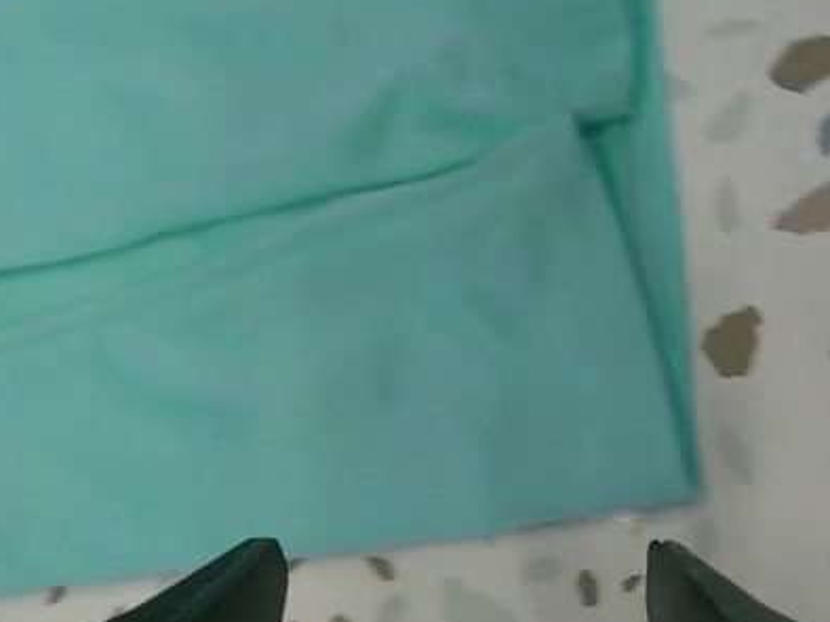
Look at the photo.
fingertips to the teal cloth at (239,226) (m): 0.17
